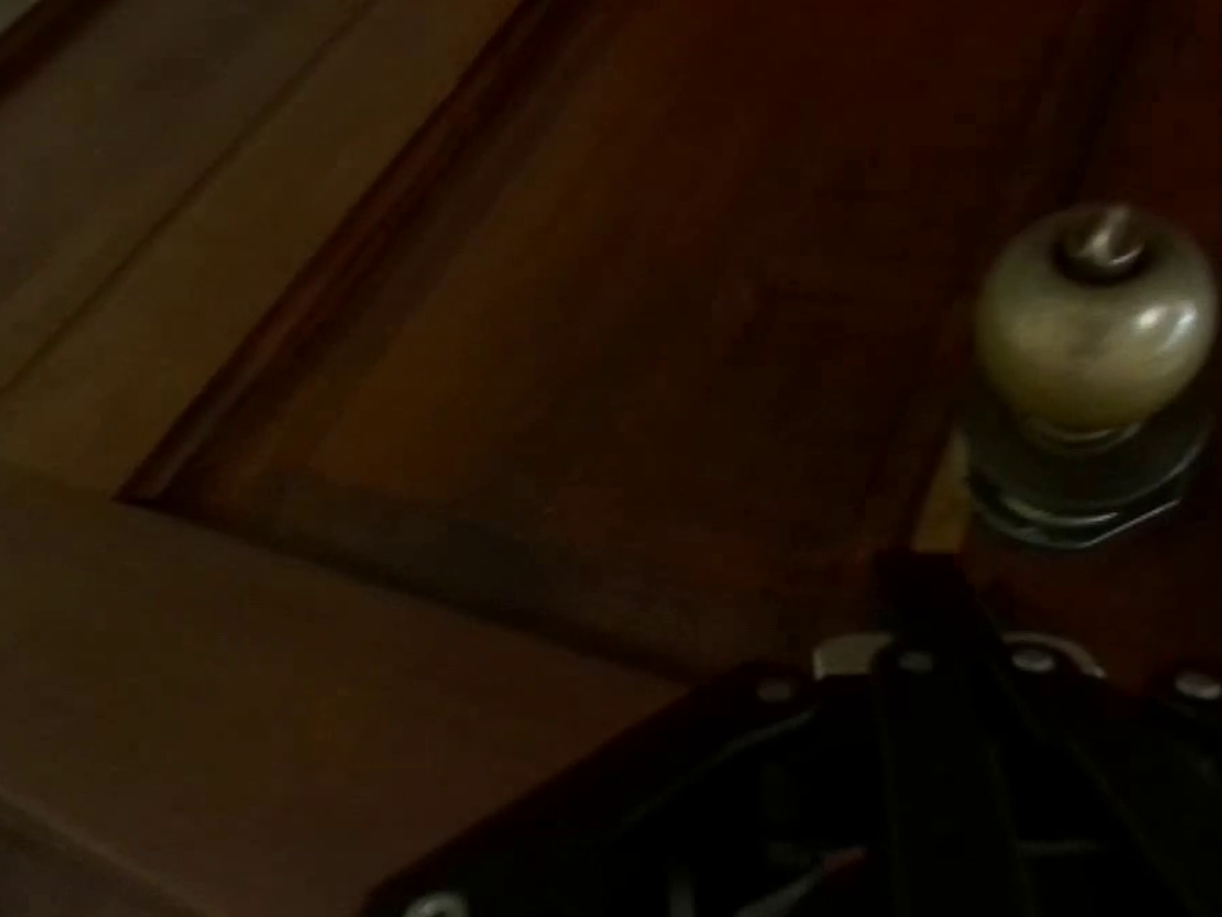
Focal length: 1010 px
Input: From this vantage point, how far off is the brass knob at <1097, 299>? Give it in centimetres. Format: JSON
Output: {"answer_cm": 21.7}
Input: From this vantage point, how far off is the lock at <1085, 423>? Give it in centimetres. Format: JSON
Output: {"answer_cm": 23.8}
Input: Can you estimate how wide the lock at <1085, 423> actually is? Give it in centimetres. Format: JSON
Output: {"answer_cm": 4.8}
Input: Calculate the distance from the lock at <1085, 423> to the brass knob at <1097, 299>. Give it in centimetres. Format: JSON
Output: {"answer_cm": 3.4}
